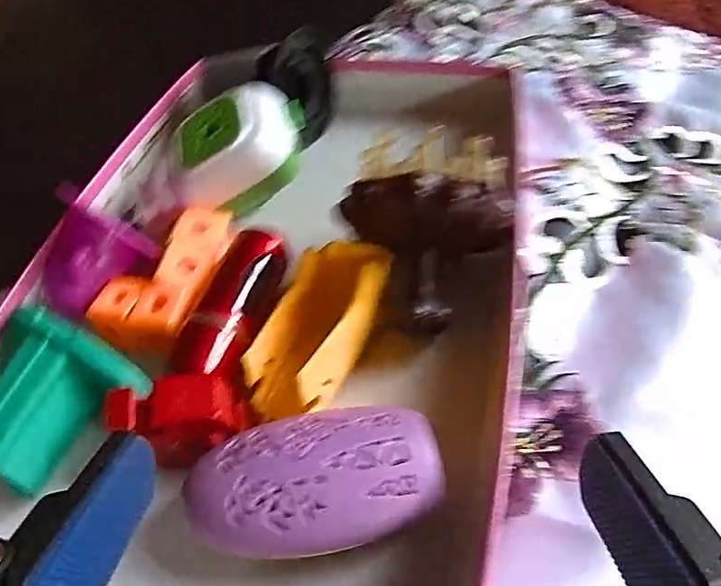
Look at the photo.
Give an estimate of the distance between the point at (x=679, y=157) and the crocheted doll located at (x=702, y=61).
Not in view.

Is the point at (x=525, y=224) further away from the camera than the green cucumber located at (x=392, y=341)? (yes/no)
Not in this picture.

Locate a red block with one point.
(x=188, y=410)

The red cylinder closer than the point at (x=454, y=569)? (yes/no)
No.

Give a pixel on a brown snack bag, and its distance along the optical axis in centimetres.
Not found.

Tell me the distance from the viewpoint to the purple oval case located at (x=316, y=492).
~14.0 centimetres.

